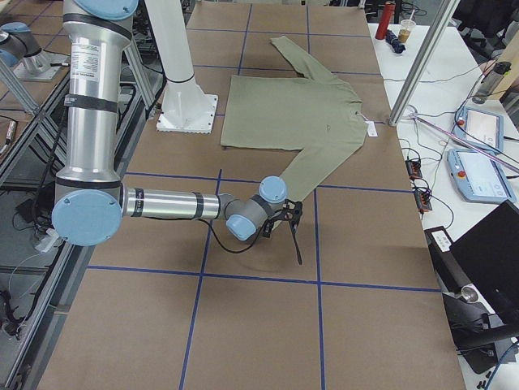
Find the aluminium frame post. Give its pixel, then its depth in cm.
(445, 13), 102.1 cm
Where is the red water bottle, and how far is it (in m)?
(388, 12), 1.936 m
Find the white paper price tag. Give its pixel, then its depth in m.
(371, 130), 1.422 m
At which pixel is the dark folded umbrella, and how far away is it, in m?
(391, 37), 2.036 m
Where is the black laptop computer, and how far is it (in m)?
(490, 249), 0.858 m
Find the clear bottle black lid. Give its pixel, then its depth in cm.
(491, 79), 163.9 cm
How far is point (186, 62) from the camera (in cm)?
122.0
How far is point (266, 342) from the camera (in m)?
0.90
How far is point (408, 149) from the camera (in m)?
1.46
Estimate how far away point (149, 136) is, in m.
1.39
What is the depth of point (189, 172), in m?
1.27
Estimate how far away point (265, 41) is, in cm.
187.4
